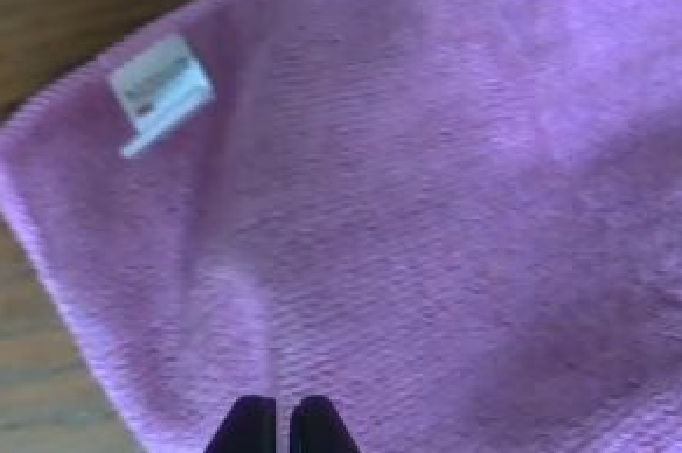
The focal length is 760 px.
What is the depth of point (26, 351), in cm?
17.3
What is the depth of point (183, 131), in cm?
17.4
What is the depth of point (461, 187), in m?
0.184
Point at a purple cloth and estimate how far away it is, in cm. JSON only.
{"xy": [578, 201], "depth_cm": 18.6}
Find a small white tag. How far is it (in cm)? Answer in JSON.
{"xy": [162, 85], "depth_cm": 17.4}
